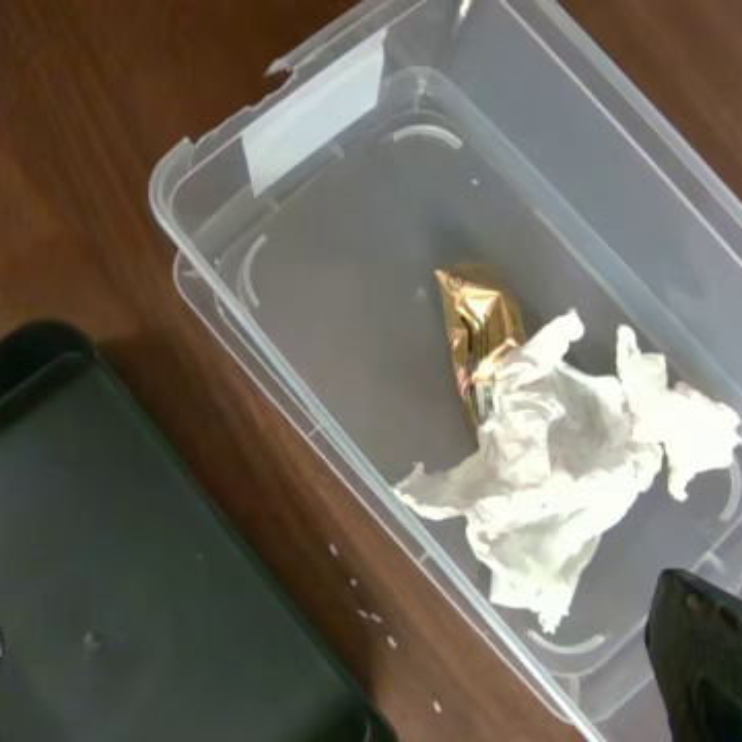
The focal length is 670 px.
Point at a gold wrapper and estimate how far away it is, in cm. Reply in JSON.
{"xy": [481, 308], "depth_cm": 33.3}
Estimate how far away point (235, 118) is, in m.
0.268
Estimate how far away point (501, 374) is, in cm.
31.8
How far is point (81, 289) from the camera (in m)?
0.354
